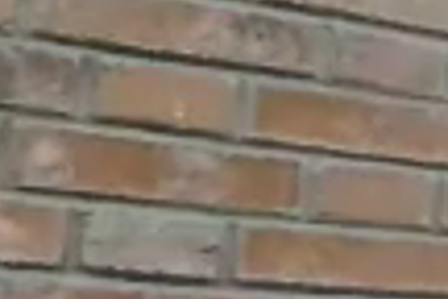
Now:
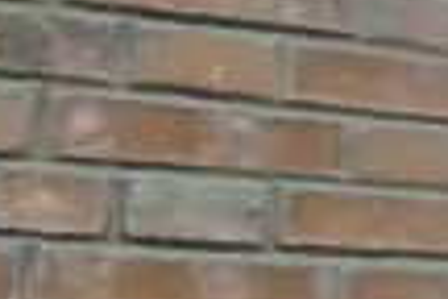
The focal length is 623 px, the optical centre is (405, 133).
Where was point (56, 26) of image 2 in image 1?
[21, 58]
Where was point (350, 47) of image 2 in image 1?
[310, 87]
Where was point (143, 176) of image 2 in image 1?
[101, 208]
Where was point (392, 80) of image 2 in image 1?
[350, 121]
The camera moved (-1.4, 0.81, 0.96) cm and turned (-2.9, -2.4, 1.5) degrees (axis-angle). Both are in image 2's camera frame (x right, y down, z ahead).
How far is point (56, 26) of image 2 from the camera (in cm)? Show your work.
Match in image 1: (21, 58)
Lens distortion: too large to triangulate
Depth by eye: about 43.2 cm
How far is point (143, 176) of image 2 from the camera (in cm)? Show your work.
Match in image 1: (101, 208)
Lens distortion: too large to triangulate
Depth by eye: about 45.8 cm
